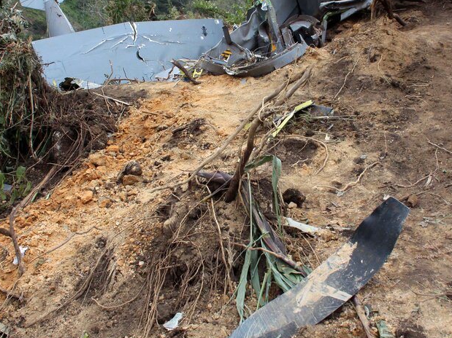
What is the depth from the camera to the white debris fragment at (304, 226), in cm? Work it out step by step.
Edge pixels: (283, 220), (320, 233)
Real size across the view: about 23.2 cm
Apparent size = sqrt((320 - 283)^2 + (233 - 220)^2) = 39 px
Focal length: about 480 px
Distance from the camera = focal length * real size / apparent size = 480 * 23.2 / 39 = 285.5 cm
